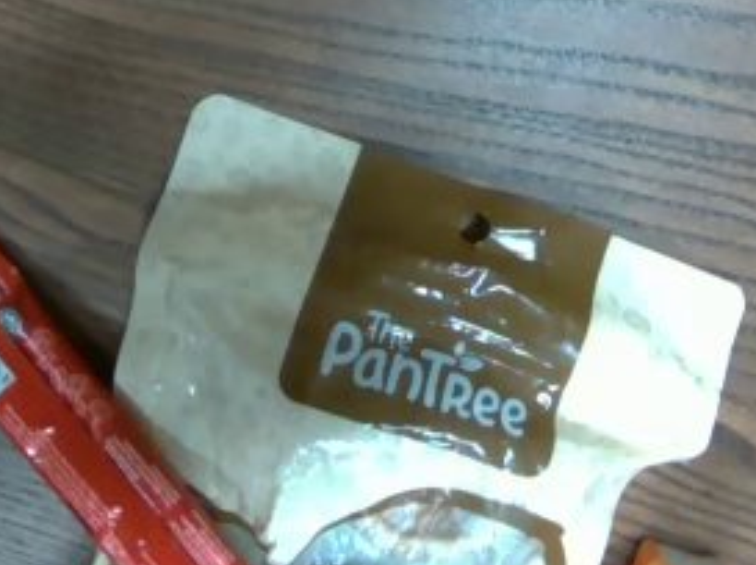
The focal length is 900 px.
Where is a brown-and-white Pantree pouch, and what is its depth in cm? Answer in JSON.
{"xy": [414, 364], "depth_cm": 22.0}
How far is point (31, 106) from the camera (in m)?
0.232
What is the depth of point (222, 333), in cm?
22.3
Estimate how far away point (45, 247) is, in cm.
23.8
